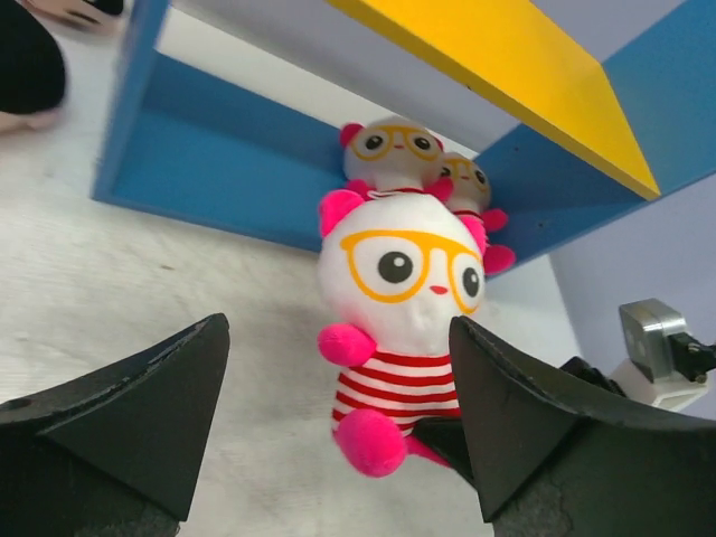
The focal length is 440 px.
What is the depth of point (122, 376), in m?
0.091
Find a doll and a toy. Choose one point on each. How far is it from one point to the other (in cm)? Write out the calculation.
Doll: at (471, 196), depth ~ 59.6 cm
Toy: at (398, 273), depth ~ 27.2 cm
Offset across the image ~ 16.7 cm
Depth offset = 59.6 - 27.2 = 32.4 cm
Straight-line distance = sqrt(offset across the image**2 + depth offset**2) = sqrt(16.7**2 + 32.4**2) = 36.5 cm
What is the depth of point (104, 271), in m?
0.369
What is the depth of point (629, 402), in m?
0.078
